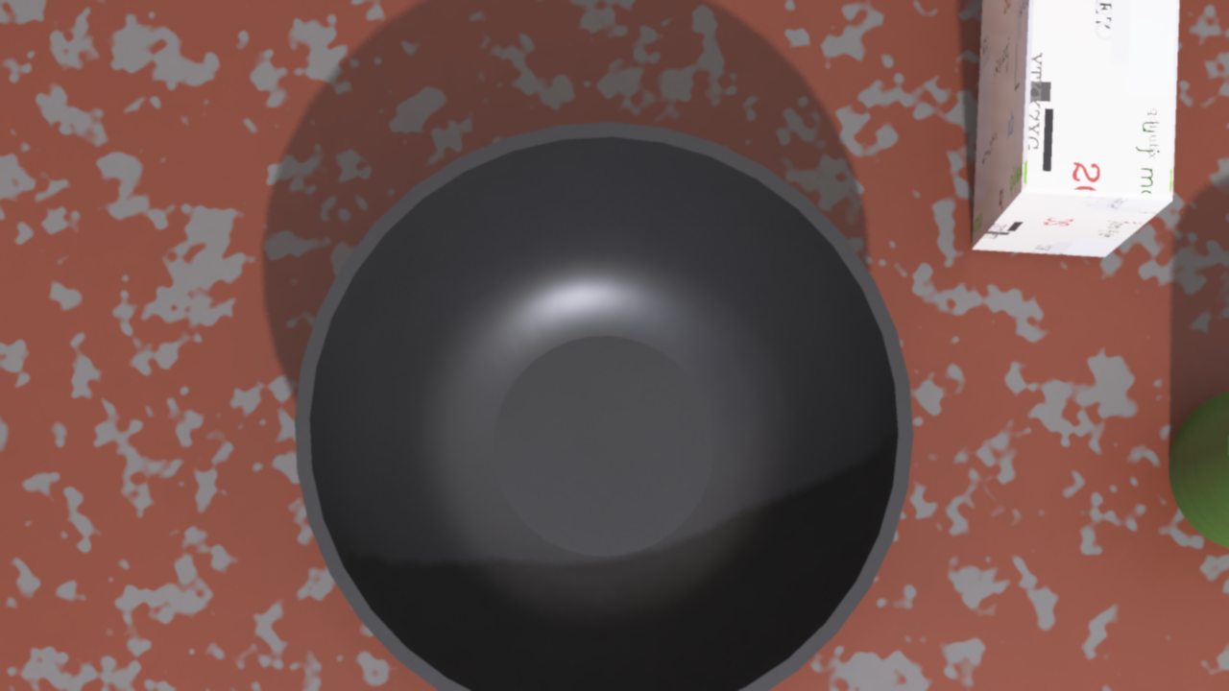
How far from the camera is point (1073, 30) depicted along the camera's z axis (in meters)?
0.54

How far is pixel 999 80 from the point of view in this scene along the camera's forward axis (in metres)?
0.58

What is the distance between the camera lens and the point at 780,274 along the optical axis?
0.58m

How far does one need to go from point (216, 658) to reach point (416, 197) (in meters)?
0.11

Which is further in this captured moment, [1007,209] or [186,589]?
[186,589]

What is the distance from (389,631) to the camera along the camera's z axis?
55.0 cm

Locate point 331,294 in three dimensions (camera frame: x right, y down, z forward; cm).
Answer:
(-5.6, -1.0, 55.8)

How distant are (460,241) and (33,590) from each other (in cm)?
12.0

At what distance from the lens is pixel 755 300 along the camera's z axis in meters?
0.59

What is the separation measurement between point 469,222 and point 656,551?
0.268 feet

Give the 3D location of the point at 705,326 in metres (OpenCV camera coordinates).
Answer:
(0.020, -0.004, 0.603)

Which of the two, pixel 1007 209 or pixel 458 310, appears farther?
pixel 458 310

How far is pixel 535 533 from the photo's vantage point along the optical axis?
599 mm

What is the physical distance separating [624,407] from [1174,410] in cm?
12.0

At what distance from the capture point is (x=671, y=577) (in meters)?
0.60

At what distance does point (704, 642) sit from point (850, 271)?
8.5 cm

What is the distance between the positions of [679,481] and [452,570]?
0.05 m

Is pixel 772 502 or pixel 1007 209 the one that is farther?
pixel 772 502

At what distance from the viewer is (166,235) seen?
24.04 inches

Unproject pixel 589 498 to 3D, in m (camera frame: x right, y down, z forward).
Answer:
(-0.005, 0.033, 0.600)

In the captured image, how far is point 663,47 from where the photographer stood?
0.62 m
